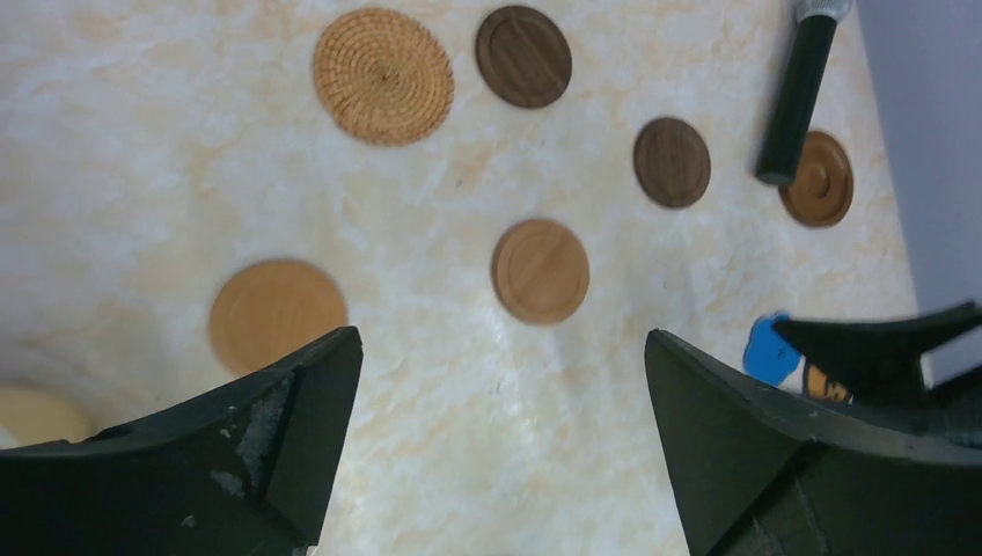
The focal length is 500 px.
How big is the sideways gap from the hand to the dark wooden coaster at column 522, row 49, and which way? right 0.020 m
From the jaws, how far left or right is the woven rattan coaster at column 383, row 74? left 0.090 m
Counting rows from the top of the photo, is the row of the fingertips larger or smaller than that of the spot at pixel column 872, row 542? smaller
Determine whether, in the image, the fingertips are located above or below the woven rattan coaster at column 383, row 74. below
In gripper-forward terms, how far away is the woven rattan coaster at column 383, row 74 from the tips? around 0.290 m
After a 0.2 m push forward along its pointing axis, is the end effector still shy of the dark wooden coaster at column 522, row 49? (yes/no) yes
